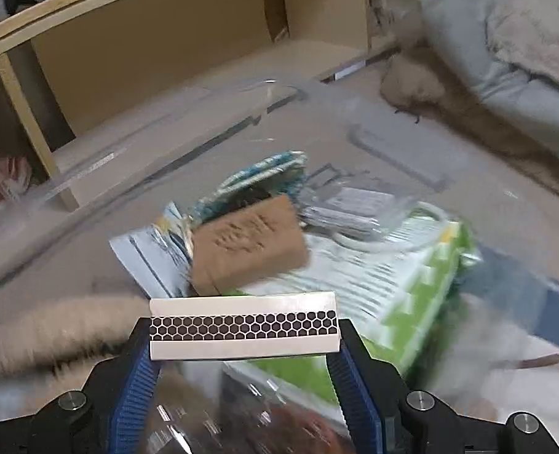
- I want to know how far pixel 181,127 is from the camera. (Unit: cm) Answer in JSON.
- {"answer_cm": 61.6}
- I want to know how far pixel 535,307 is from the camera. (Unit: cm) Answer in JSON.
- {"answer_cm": 34.4}
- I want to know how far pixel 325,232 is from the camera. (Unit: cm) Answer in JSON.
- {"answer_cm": 24.7}
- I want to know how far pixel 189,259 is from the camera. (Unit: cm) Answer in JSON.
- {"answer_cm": 24.3}
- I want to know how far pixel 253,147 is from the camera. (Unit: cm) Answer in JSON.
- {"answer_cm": 60.2}
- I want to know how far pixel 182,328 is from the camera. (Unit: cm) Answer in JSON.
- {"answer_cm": 10.2}
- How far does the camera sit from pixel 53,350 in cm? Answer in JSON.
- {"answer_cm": 14.0}
